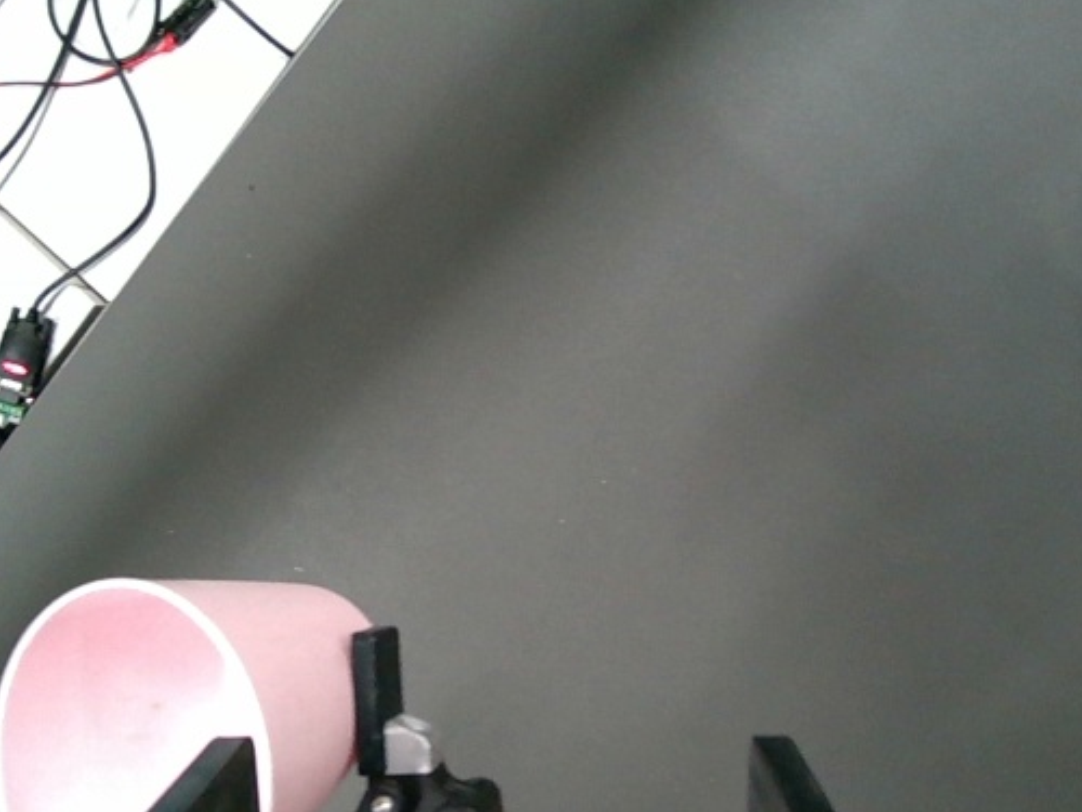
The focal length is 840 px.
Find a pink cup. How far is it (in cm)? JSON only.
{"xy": [130, 672], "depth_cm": 23.3}
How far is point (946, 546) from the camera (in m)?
0.590
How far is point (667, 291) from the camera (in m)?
0.593
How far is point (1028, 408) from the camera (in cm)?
57.3
